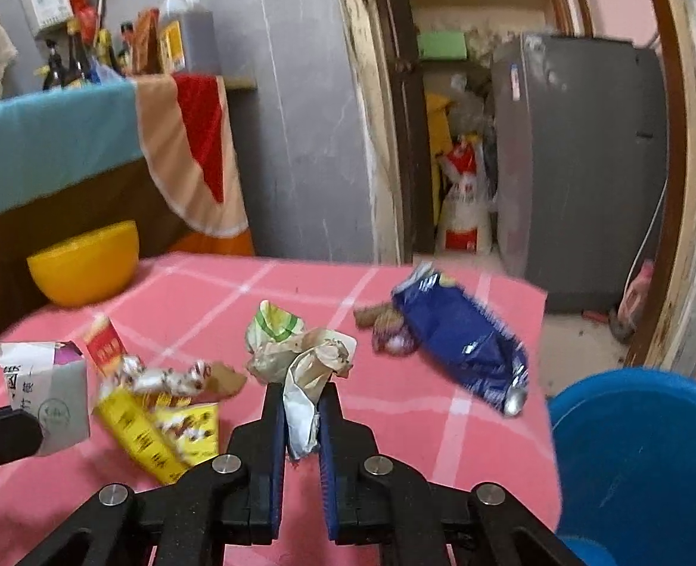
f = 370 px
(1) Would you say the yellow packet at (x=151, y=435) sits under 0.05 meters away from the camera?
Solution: No
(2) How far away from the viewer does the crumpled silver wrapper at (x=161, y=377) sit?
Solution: 0.179 meters, roughly.
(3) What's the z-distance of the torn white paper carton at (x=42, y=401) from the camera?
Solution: Roughly 0.096 meters.
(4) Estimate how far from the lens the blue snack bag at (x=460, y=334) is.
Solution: I'd estimate 0.188 meters.
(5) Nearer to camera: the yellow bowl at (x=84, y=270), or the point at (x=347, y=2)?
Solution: The yellow bowl at (x=84, y=270) sits closer.
